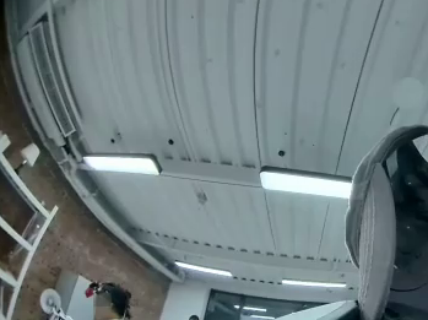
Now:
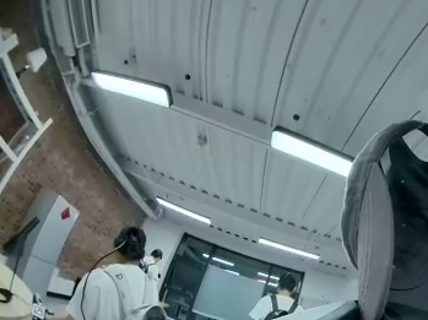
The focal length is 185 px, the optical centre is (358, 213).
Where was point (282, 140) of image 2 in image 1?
[272, 178]
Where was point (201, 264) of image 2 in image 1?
[234, 315]
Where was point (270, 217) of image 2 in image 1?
[287, 257]
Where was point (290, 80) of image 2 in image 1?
[264, 119]
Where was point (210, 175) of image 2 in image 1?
[219, 230]
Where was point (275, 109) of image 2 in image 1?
[259, 151]
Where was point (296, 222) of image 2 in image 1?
[314, 256]
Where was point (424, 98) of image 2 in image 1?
[399, 93]
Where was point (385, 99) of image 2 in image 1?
[362, 109]
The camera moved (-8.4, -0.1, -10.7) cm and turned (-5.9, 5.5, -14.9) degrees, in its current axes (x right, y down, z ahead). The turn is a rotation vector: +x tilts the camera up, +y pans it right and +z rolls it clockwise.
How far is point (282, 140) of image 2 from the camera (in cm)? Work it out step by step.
In image 1: (272, 178)
Lens distortion: too large to triangulate
Depth by eye: about 130.3 cm
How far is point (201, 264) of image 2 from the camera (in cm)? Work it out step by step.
In image 1: (234, 315)
Lens distortion: too large to triangulate
Depth by eye: about 383.6 cm
